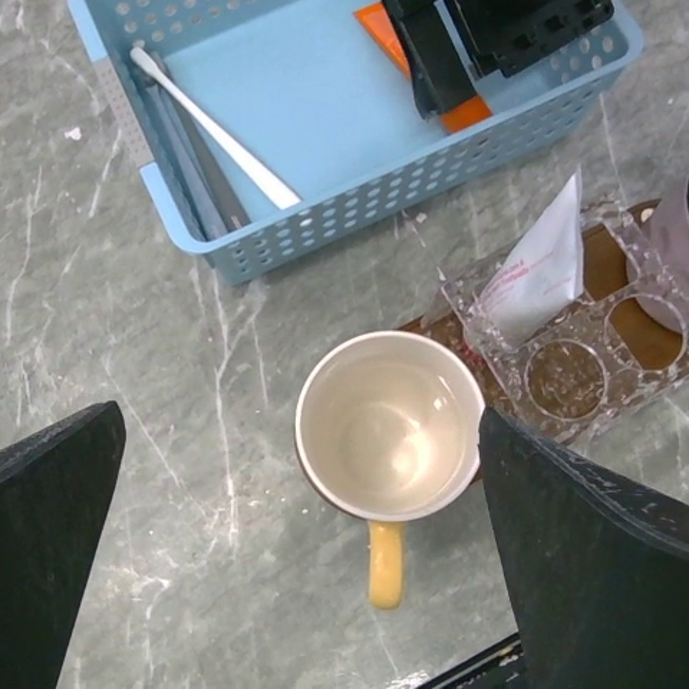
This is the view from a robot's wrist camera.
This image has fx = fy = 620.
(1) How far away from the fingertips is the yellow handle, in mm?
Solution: 125 millimeters
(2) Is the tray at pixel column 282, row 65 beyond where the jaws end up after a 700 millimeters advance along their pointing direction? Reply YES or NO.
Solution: NO
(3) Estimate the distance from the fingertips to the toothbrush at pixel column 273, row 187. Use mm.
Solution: 299 millimeters
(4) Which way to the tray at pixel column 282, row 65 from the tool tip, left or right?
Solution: Left
